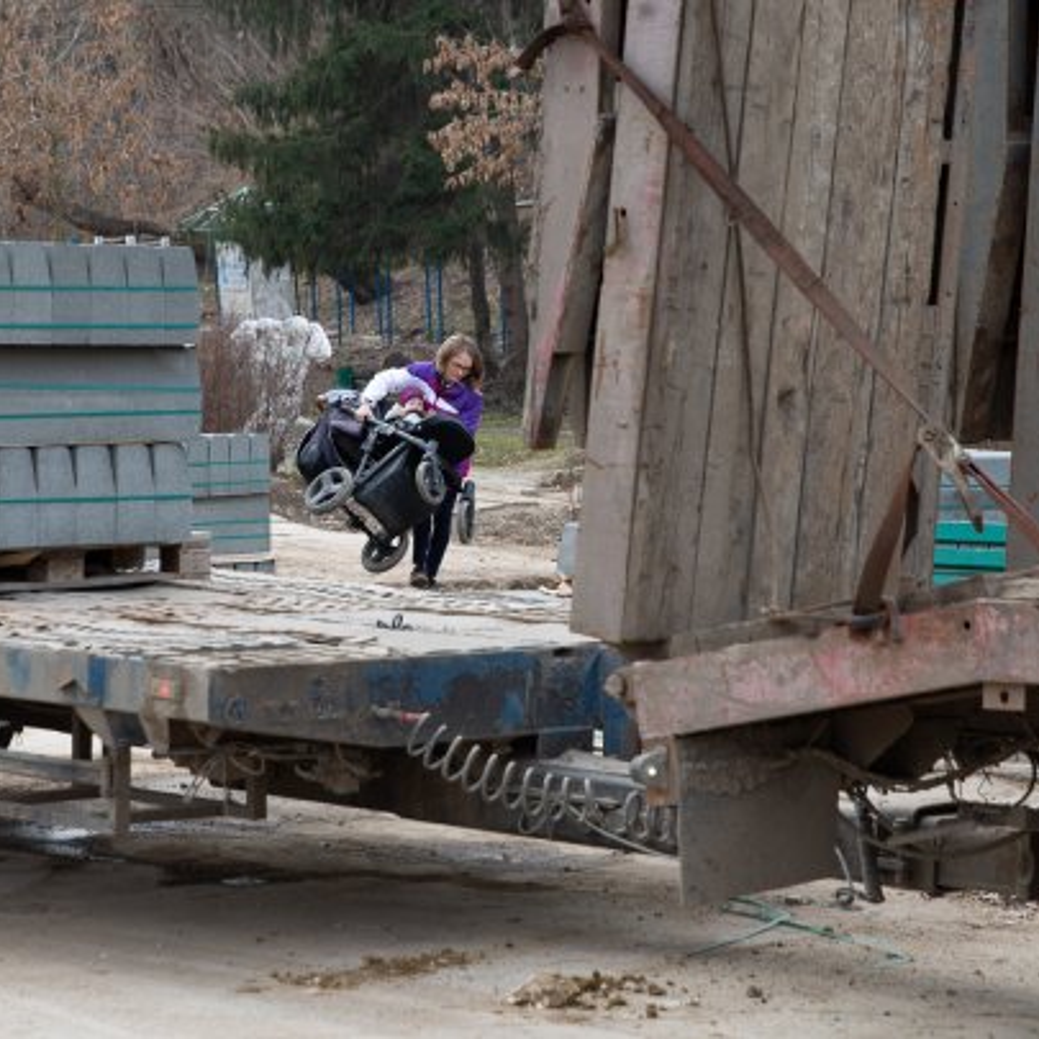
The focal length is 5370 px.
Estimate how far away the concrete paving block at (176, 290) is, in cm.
1866.3
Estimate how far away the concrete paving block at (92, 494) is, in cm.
1858.9
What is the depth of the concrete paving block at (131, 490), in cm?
1885.7
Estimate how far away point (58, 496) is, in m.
18.37
